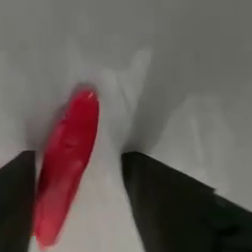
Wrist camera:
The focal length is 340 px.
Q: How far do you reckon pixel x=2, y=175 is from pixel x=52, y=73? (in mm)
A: About 29 millimetres
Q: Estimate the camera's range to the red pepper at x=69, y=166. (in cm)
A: About 9.6 centimetres
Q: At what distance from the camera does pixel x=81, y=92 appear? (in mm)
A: About 90 millimetres
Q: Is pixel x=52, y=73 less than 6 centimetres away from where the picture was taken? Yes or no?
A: No
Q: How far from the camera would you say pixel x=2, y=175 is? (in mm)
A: About 81 millimetres
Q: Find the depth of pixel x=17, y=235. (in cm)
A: About 7.3 centimetres
